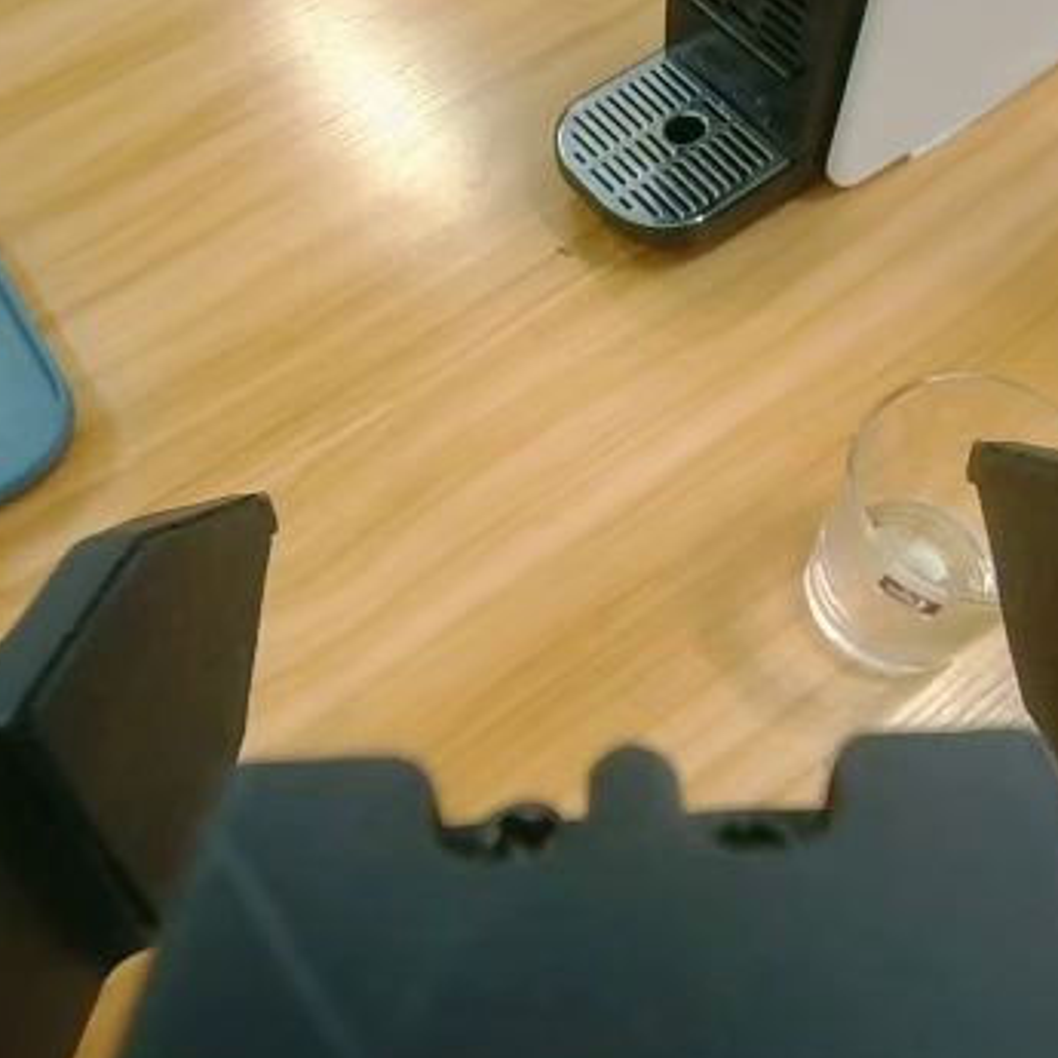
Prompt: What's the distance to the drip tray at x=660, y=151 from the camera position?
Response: 37.7cm

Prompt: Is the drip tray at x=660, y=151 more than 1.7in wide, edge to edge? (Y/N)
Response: Y

